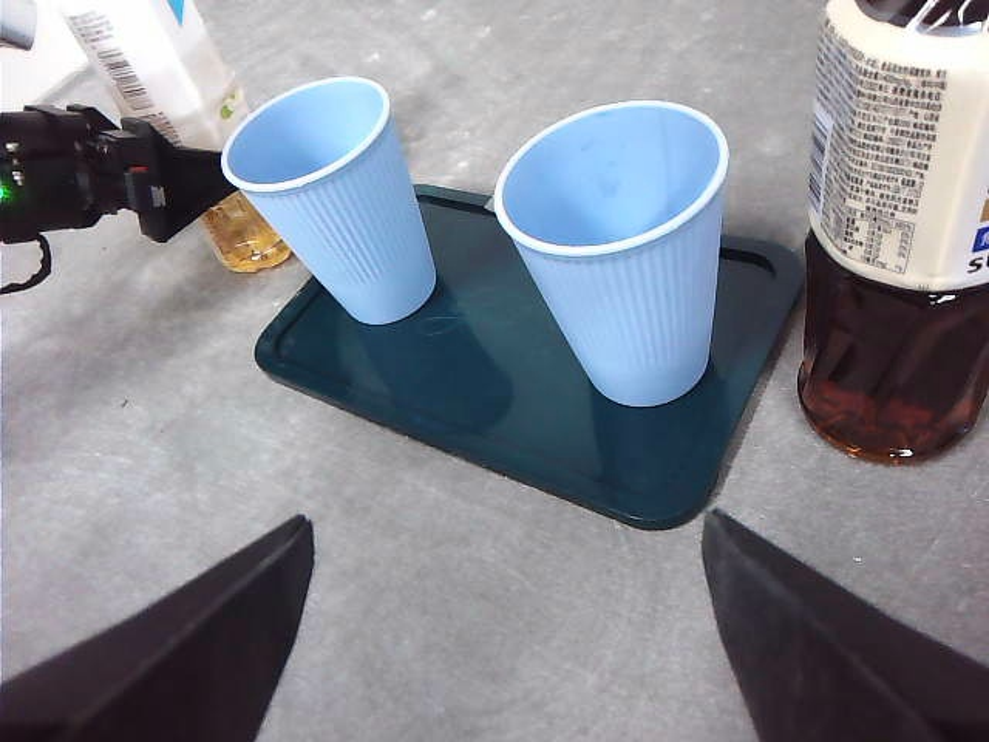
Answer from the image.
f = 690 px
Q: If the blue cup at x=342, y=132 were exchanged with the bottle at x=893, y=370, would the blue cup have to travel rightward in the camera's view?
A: yes
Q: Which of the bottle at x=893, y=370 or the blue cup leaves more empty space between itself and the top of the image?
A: the bottle
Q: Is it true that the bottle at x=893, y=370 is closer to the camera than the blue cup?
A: yes
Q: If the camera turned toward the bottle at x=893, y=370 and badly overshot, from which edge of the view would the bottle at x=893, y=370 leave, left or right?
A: left
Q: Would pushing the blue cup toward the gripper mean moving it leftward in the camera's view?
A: no
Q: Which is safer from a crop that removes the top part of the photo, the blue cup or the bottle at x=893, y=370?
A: the bottle
